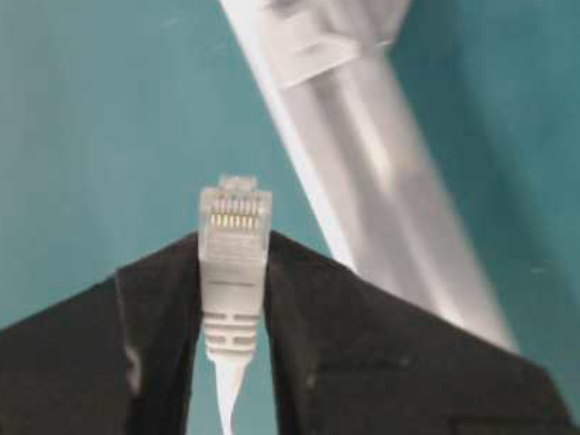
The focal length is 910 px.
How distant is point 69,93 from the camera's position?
0.26m

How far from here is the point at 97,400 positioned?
0.260 feet

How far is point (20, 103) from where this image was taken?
25.6 centimetres

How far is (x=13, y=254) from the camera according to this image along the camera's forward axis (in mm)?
256

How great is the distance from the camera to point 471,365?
0.294ft

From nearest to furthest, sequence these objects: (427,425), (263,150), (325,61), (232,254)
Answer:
1. (427,425)
2. (232,254)
3. (325,61)
4. (263,150)

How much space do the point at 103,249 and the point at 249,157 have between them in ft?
0.16

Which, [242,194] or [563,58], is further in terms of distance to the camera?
[563,58]

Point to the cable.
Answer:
(233, 264)

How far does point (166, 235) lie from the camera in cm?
25.3

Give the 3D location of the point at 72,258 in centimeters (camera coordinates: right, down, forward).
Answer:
(-6.1, 1.2, 25.5)

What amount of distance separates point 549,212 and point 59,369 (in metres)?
0.19

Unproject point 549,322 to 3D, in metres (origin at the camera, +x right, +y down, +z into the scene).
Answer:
(0.069, 0.028, 0.246)

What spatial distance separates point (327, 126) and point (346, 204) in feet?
0.06

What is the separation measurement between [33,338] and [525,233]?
17.9 centimetres

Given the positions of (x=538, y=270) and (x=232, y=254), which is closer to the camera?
(x=232, y=254)

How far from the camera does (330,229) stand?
224 millimetres

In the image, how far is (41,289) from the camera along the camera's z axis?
25.5 cm
